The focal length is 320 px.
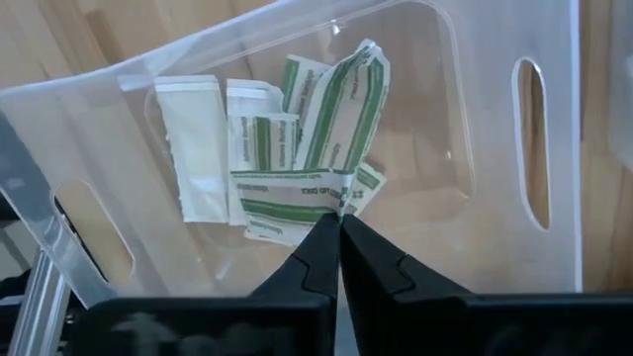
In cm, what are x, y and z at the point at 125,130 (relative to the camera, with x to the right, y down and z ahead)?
(-11.8, -2.8, 20.0)

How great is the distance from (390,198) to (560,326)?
0.148 metres

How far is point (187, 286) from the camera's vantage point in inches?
9.64

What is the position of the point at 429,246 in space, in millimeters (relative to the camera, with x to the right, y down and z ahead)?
(68, 42, 190)

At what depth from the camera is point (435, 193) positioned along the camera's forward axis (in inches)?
6.94

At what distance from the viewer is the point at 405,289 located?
6.0 centimetres

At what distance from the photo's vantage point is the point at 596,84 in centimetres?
14.1

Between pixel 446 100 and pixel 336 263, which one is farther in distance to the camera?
pixel 446 100

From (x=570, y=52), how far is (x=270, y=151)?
143 mm

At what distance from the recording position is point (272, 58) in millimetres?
163

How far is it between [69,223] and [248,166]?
0.172 metres

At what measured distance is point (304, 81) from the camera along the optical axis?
0.516 feet

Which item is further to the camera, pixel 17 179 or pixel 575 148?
pixel 17 179

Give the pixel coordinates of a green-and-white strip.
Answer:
(292, 194)

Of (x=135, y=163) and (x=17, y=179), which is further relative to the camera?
(x=17, y=179)

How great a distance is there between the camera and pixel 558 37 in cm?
13.7

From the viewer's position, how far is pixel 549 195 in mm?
165

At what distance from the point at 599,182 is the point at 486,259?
0.068 meters
